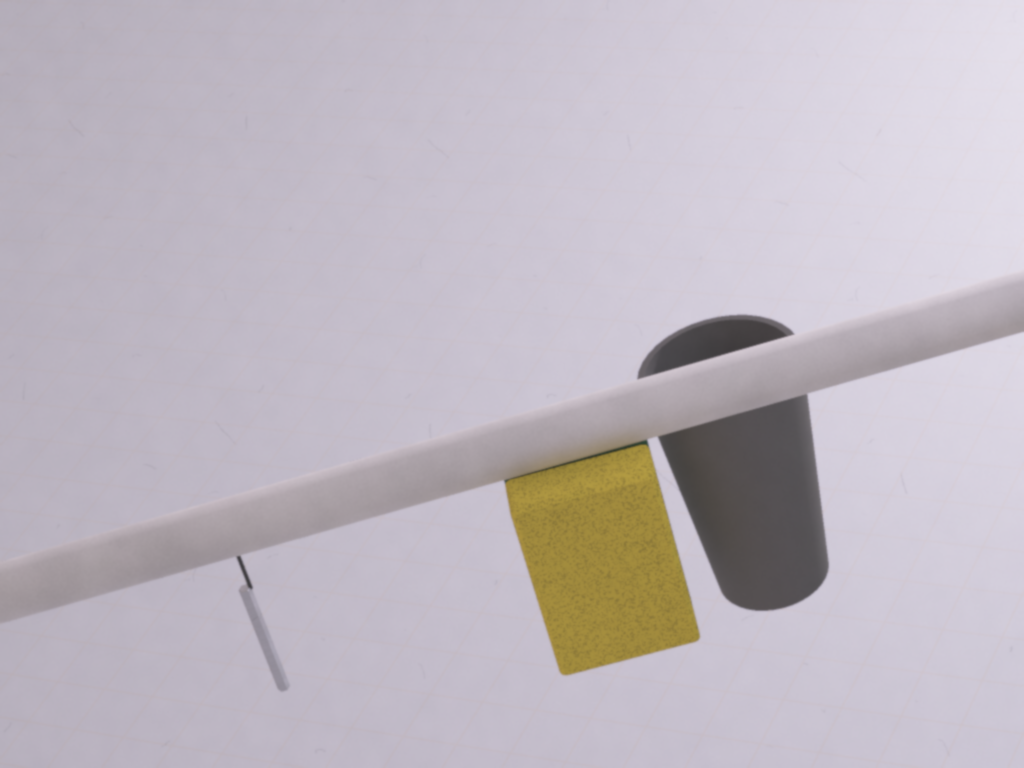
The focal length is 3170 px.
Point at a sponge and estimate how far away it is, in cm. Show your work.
Position in the image: (602, 558)
Edges: (531, 579), (674, 539)
Size in pixels = √((674 − 531)² + (579 − 539)²) = 148 px
Physical size ≈ 5.7 cm
Depth = focal length × physical size / size in pixels = 3170 × 5.7 / 148 = 122.1 cm
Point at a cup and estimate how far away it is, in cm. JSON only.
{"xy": [748, 476], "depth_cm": 123.2}
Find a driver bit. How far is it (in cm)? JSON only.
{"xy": [264, 638], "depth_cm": 124.8}
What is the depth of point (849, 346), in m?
1.20
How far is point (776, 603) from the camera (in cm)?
127.9
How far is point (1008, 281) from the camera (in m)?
1.20
